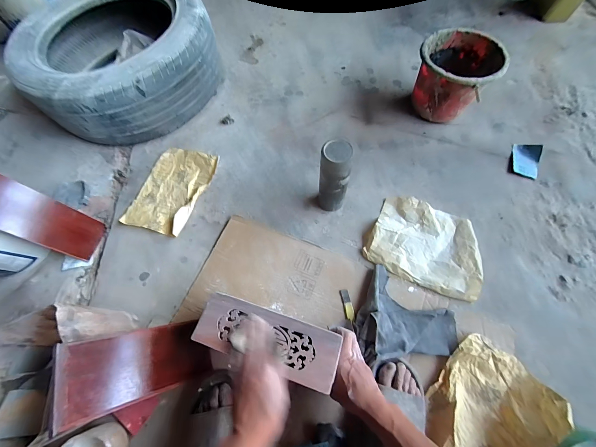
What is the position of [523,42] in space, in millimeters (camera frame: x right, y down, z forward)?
(799, -645, 905)

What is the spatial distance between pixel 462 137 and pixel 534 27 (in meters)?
0.611

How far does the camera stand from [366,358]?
0.524m

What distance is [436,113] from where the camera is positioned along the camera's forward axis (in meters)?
0.756

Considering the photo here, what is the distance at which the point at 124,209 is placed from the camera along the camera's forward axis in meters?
0.735

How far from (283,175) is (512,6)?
1120 mm

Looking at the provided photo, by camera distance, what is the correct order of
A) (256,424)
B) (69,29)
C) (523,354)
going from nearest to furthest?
(256,424) → (523,354) → (69,29)

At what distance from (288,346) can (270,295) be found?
16.4cm

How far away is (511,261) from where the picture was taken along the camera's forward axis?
0.626m

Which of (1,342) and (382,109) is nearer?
(1,342)

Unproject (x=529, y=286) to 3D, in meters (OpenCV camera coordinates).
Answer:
(0.536, 0.146, 0.590)

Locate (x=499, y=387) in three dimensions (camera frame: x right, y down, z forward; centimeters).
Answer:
(39.3, 32.0, 49.7)

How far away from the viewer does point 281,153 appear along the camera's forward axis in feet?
2.491

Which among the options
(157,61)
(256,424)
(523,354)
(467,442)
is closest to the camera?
(256,424)

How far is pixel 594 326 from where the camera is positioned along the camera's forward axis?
564 millimetres

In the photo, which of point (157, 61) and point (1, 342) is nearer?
point (1, 342)

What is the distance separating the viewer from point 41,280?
65.7 cm

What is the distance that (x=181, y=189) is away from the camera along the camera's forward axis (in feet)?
2.399

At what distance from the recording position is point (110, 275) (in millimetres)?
650

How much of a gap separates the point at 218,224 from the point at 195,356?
315mm

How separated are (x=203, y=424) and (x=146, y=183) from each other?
0.625m

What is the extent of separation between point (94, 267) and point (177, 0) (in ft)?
2.618

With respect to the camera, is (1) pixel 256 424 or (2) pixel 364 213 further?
(2) pixel 364 213
